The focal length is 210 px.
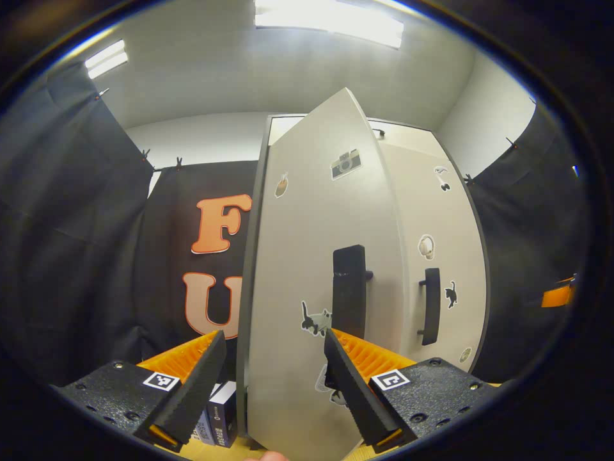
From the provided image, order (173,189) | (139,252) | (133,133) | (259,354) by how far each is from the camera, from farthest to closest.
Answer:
(133,133) > (173,189) > (139,252) > (259,354)

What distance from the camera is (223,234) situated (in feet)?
2.75

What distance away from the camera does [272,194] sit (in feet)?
1.24

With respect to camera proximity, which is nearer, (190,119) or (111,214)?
(111,214)

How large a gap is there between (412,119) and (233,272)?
251.9cm

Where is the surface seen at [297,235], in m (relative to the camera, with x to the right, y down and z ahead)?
(-0.014, 0.009, 0.298)

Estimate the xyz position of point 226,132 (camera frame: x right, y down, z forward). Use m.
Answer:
(-0.744, -1.101, 1.672)

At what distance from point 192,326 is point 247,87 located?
227.1 cm

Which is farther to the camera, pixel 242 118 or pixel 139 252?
pixel 242 118

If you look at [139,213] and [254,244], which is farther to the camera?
[139,213]

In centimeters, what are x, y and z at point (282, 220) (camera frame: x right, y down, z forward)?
(-4.0, -1.8, 33.2)

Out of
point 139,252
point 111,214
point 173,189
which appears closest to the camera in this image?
point 111,214

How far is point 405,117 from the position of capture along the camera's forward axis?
1.82m

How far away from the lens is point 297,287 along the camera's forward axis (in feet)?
0.87

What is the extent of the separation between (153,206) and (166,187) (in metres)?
0.15

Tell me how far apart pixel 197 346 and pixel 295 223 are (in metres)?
0.24

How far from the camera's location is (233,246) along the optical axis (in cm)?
82.1

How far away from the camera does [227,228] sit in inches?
33.56

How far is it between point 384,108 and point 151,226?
7.908 ft

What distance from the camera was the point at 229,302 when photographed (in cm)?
73.6

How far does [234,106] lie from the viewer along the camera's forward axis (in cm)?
174.7

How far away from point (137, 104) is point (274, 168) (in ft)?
8.35

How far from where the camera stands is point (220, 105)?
5.570 feet
